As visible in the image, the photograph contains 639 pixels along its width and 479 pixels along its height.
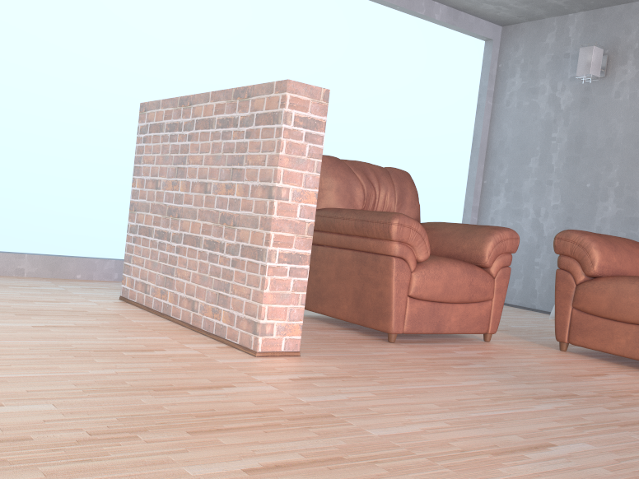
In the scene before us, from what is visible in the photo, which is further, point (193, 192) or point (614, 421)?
point (193, 192)

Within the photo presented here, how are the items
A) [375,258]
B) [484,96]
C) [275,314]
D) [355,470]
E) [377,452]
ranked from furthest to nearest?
[484,96], [375,258], [275,314], [377,452], [355,470]

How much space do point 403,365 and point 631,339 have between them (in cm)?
135

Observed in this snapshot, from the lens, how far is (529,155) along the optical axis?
633 centimetres

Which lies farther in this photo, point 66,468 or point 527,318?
point 527,318

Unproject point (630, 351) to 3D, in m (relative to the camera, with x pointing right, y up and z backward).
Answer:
(1.52, -0.55, -3.60)

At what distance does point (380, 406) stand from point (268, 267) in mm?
777

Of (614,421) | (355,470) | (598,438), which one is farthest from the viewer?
(614,421)

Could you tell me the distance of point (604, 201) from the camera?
573cm

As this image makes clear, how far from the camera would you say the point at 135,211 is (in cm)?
382

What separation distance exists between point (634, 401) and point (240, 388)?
156cm

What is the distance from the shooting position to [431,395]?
2.47 meters

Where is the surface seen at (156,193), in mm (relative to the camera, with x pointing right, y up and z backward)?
(-809, 227, -3621)

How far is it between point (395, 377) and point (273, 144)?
0.99 meters

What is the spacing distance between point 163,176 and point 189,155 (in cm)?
28

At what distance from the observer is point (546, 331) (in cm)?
478

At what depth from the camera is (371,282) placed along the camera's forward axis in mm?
3559

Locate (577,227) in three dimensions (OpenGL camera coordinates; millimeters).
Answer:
(2059, 94, -5888)

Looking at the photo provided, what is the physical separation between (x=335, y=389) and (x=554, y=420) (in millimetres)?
703

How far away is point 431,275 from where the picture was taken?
3.57 metres

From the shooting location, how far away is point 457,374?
2.92 metres

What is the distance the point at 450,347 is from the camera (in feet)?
11.8
